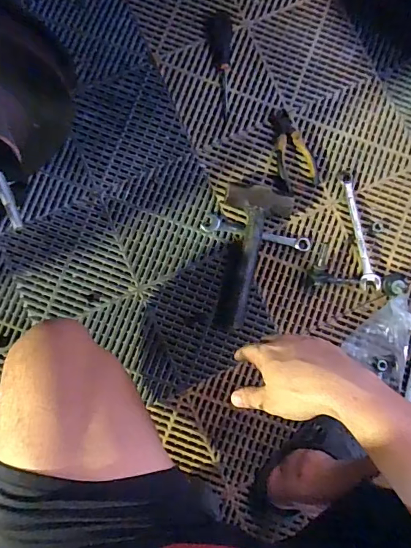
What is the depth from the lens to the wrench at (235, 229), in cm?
77.5
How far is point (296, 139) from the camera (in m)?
0.776
